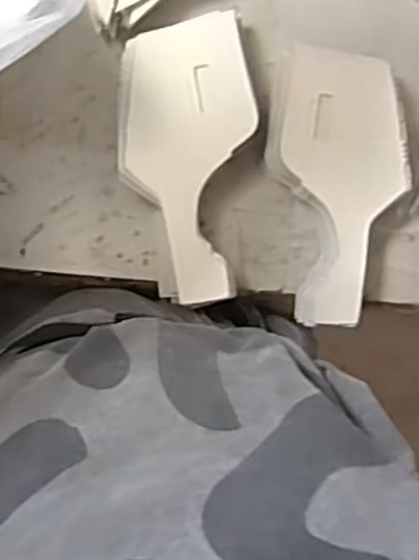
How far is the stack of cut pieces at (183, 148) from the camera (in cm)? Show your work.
Opposite edges: (186, 19), (186, 306)
True span ~ 21.6 cm
Apparent span = 306 - 19 = 287 px
Focal length ~ 750 px
Distance from the camera = focal length * true span / apparent span = 750 * 21.6 / 287 = 56.4 cm
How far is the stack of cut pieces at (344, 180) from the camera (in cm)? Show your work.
Opposite edges: (321, 48), (353, 327)
True span ~ 21.8 cm
Apparent span = sqrt((353 - 321)**2 + (327 - 48)**2) = 281 px
Distance from the camera = focal length * true span / apparent span = 750 * 21.8 / 281 = 58.2 cm
